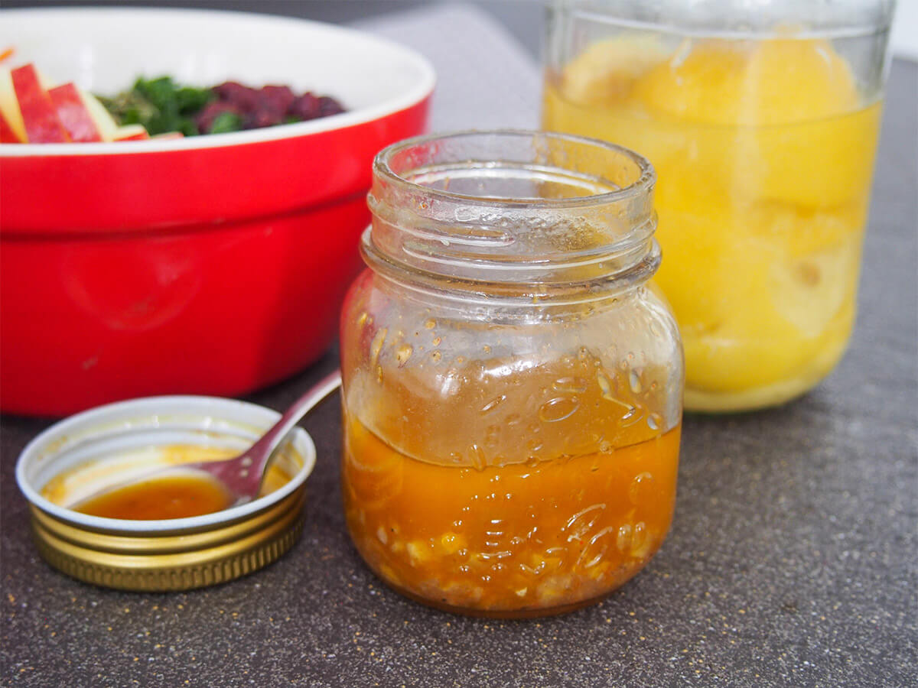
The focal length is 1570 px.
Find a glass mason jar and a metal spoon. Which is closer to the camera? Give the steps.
Glass mason jar: at (509, 373), depth ≈ 29.9 cm
Metal spoon: at (262, 450), depth ≈ 34.1 cm
Comparison: 29.9 < 34.1
Closer to the camera: glass mason jar
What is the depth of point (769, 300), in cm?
37.0
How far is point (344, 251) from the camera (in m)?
0.385
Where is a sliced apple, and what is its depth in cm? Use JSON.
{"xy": [37, 107], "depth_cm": 35.4}
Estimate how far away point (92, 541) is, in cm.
31.4
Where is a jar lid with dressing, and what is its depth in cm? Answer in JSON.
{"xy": [159, 517], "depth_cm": 32.9}
